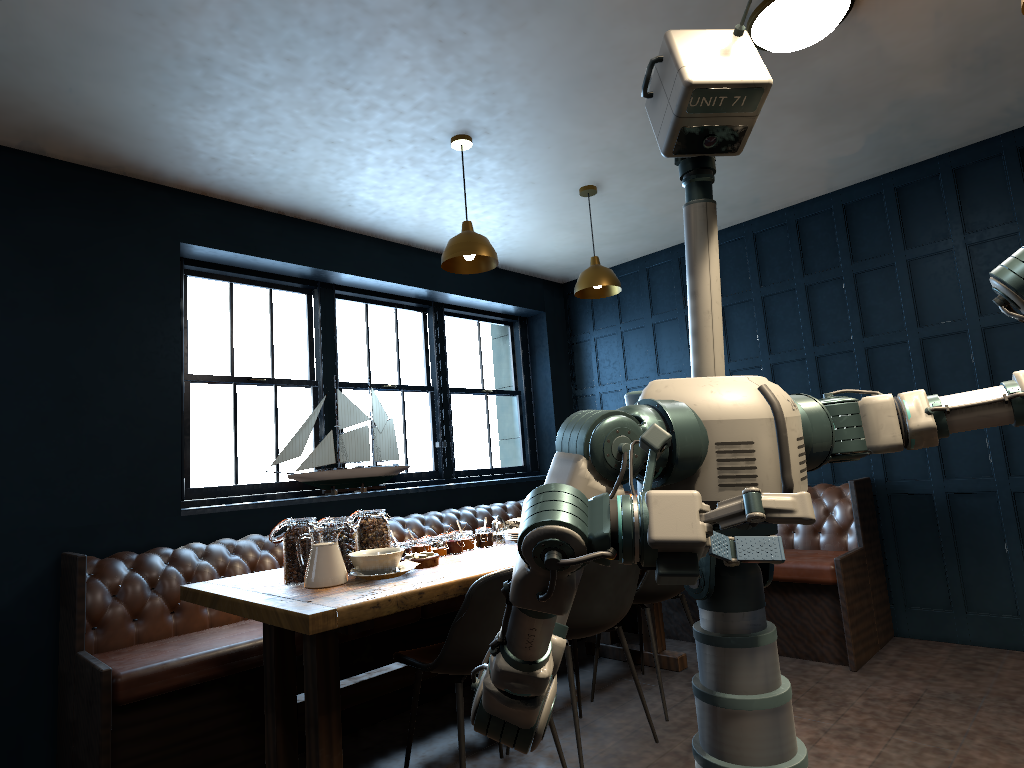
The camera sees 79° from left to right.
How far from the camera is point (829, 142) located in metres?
3.14

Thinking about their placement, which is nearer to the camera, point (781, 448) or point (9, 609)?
point (781, 448)

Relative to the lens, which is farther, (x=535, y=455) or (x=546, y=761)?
(x=535, y=455)

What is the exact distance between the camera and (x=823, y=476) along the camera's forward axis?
146.38 inches

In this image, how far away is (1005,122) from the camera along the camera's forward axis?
3.08 metres

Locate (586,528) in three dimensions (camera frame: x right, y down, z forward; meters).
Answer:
(0.068, 0.131, 0.561)

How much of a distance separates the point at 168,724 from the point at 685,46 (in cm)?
260.6

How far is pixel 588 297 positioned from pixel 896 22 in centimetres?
178.6

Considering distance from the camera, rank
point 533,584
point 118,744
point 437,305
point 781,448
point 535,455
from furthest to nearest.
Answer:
point 535,455 > point 437,305 > point 118,744 > point 781,448 > point 533,584

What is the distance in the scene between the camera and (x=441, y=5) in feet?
6.64

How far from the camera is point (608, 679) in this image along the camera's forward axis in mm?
3098

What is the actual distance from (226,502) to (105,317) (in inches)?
42.44

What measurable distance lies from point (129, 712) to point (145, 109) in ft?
7.37

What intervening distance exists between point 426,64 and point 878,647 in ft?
11.50

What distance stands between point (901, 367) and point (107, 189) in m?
4.20

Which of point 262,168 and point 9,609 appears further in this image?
point 262,168

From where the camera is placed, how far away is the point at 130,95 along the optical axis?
2.36m

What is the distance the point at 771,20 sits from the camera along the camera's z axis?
2.14 metres

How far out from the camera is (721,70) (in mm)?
889

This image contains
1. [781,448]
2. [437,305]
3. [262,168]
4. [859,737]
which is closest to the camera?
[781,448]

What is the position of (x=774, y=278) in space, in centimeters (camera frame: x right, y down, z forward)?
(169.8, -68.2, 399.3)

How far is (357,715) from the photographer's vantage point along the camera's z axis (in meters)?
2.71

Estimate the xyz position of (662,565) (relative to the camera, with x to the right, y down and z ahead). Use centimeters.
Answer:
(13.2, 15.9, 54.1)
